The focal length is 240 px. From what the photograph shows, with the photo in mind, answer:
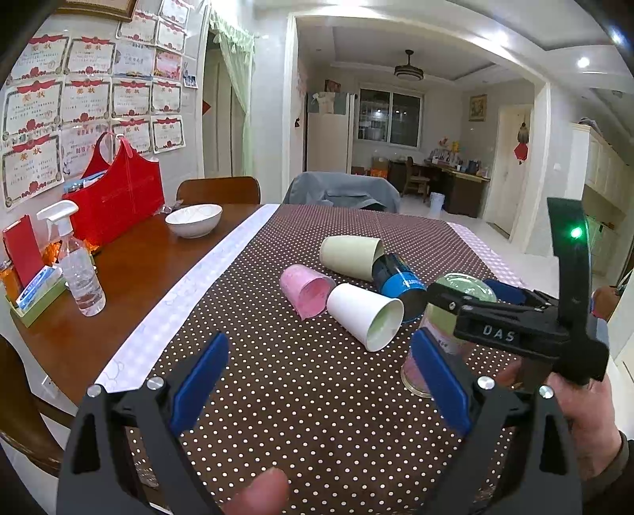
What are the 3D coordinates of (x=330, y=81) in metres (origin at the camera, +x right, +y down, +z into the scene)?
(0.192, -2.990, 3.158)

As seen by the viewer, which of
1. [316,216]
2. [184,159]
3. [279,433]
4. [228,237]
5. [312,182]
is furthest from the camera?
[184,159]

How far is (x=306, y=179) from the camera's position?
1.044 meters

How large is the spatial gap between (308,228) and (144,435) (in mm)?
629

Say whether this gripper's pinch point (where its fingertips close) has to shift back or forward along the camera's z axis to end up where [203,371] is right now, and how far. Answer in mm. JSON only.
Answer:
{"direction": "back", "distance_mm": 47}

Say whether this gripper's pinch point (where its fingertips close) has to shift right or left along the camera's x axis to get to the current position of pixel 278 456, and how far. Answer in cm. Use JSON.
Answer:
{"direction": "left", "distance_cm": 3.7}

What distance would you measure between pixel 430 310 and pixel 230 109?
98.12 inches

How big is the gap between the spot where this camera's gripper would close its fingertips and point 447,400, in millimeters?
78

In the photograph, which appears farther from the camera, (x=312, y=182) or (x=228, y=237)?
(x=312, y=182)

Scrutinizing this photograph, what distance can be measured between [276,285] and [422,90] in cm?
537.8

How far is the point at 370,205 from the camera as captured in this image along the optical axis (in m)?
1.018

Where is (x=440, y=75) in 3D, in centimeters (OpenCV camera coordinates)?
(234.1, -364.5, 317.6)

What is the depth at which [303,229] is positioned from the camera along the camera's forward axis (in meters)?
0.647

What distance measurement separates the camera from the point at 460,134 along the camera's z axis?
3.896 meters

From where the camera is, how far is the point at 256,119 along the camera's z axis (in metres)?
2.037

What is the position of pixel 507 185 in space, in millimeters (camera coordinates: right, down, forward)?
(2998, -1277, 2881)

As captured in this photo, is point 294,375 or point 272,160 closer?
point 294,375

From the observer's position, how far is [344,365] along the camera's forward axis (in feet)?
0.904

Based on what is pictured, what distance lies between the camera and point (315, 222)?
0.700 metres

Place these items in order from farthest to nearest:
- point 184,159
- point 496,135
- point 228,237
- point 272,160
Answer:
point 496,135, point 272,160, point 184,159, point 228,237

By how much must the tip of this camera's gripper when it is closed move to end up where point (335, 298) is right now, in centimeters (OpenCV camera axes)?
(2.3, 0.9, 19.4)

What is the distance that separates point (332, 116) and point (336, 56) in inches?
54.63

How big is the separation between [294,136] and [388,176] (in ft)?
8.402

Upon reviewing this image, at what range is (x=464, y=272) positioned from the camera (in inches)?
18.95

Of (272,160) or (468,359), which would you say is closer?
(468,359)

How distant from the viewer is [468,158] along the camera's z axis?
3.686 meters

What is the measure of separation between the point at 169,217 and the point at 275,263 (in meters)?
0.385
